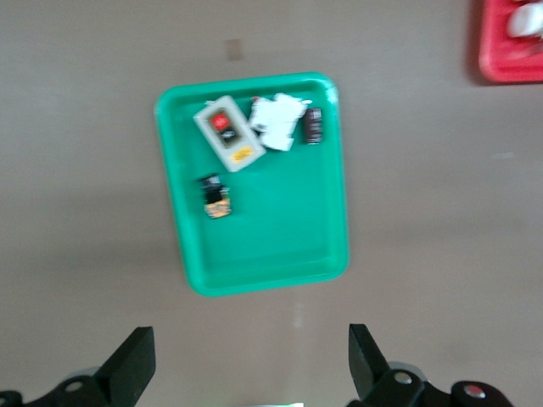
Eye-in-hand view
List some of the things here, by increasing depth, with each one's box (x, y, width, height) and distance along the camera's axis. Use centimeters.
1. dark cylindrical battery: [304, 108, 18, 36], 48.6 cm
2. black and orange battery: [199, 174, 33, 45], 50.7 cm
3. red plastic tray: [479, 0, 64, 82], 51.7 cm
4. green plastic tray: [155, 73, 194, 223], 55.2 cm

